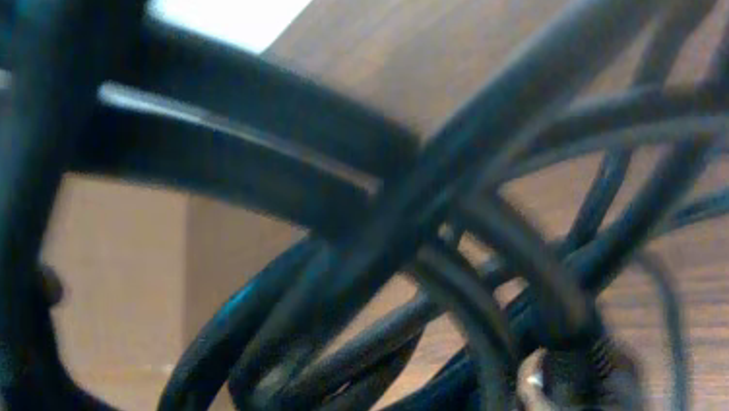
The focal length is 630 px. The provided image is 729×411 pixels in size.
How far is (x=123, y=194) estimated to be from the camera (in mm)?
1033

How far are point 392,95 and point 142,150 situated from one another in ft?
1.709

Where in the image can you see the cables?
[342,274]

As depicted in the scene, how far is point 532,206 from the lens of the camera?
1.374 ft

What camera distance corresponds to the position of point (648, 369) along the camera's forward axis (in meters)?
0.336

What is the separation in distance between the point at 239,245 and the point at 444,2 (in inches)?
18.25

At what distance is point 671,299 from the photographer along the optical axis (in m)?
0.331

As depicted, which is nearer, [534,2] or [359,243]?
[359,243]

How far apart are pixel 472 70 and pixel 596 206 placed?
16.1 centimetres

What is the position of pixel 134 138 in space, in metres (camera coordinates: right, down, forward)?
(-0.024, -0.007, 0.064)

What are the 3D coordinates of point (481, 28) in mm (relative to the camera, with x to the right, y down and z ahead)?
(87, -133, 481)

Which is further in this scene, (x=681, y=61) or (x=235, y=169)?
(x=681, y=61)

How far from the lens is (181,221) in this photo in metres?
1.075

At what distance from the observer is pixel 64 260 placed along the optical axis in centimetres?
95.6

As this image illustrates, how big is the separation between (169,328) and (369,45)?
2.079ft

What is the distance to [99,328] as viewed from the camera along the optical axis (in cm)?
96.3

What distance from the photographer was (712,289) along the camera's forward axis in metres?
0.315

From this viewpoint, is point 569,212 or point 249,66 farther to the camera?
point 569,212
